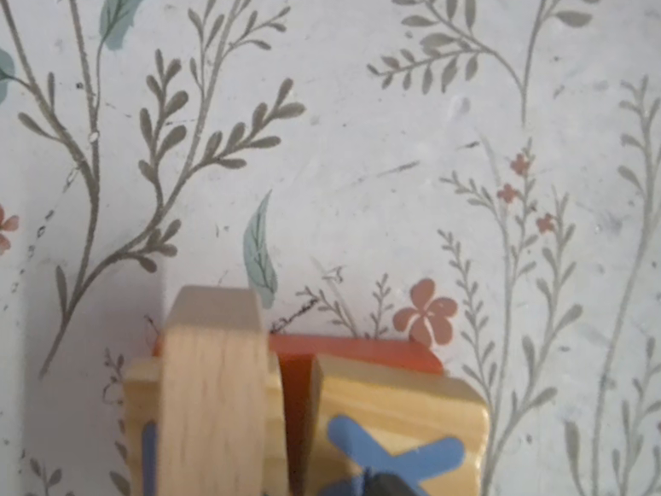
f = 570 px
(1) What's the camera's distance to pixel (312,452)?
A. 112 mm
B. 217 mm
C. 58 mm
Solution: A. 112 mm
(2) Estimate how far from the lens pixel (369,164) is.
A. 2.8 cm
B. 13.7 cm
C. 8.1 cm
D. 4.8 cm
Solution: B. 13.7 cm
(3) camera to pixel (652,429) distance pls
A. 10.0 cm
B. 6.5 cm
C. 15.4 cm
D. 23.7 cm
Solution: C. 15.4 cm
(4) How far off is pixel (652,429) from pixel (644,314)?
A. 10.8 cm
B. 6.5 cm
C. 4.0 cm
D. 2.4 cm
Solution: D. 2.4 cm
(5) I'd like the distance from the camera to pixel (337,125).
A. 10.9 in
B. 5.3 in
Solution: B. 5.3 in
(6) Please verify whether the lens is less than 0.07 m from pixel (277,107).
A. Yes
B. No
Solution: B. No
